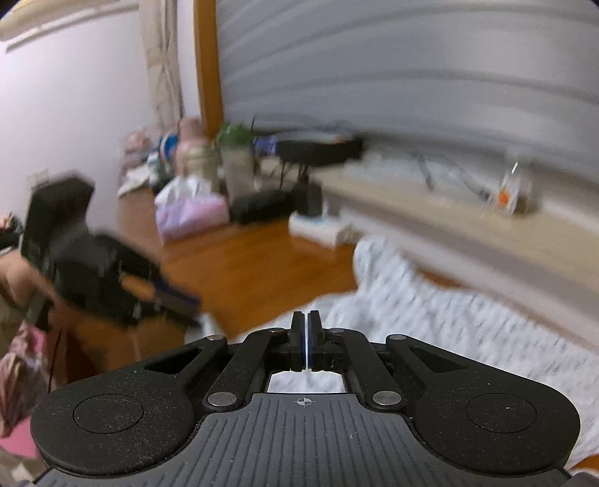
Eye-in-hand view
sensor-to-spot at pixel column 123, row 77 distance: 1216 mm
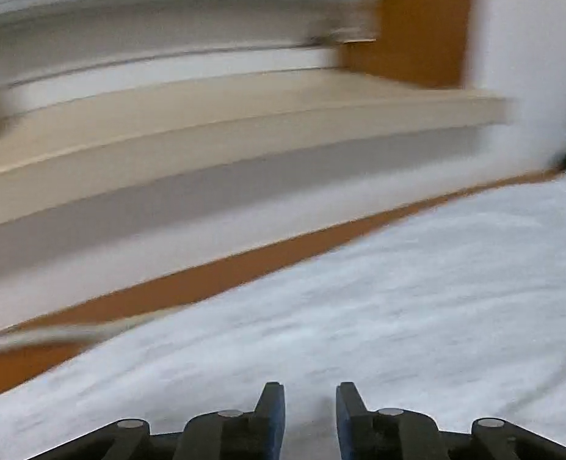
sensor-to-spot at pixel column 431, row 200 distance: 435 mm
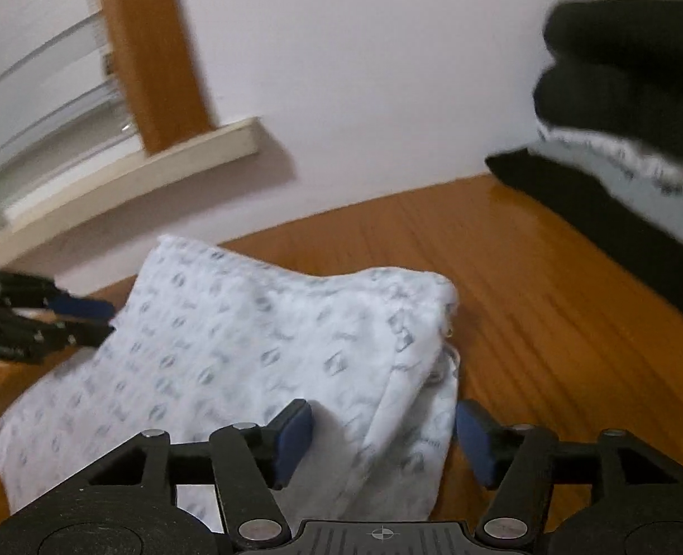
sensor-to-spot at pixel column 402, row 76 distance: 368 mm
